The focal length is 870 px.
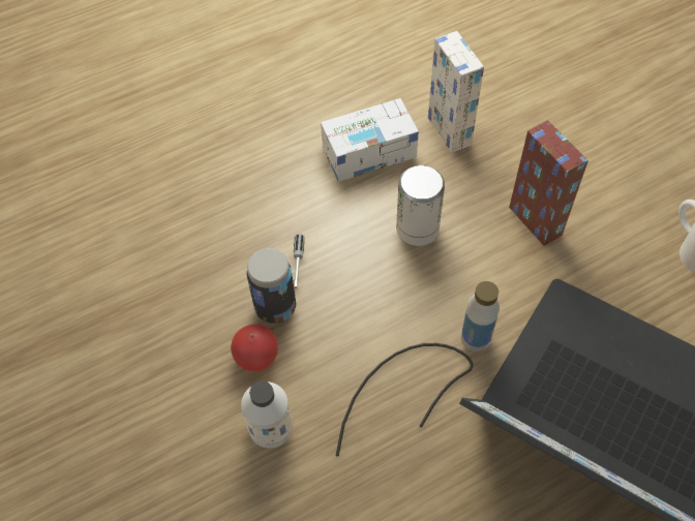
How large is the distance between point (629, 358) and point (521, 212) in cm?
27.2

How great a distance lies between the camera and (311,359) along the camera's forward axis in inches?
48.52

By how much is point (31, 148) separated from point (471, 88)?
0.728m

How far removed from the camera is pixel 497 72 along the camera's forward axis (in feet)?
4.959

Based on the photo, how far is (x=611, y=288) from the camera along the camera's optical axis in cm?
128.3

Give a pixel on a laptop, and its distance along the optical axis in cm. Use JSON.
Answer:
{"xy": [634, 407], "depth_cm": 117.2}

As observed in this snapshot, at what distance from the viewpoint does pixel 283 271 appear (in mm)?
1172

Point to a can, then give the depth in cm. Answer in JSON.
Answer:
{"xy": [419, 205], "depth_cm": 123.2}

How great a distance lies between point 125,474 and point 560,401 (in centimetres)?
58.9

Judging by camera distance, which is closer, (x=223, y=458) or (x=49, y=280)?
(x=223, y=458)

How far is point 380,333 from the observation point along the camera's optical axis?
1252 mm

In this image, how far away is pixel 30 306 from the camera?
1.286 metres

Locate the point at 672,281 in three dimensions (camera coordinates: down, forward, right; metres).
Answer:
(0.031, 1.288, 0.478)

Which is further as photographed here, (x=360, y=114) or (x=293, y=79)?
(x=293, y=79)

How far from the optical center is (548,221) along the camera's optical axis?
4.183ft

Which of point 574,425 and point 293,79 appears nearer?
point 574,425

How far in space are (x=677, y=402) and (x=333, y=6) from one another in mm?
916

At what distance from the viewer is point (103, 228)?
1.356 meters

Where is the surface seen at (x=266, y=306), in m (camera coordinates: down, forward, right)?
(0.064, 1.215, -0.113)
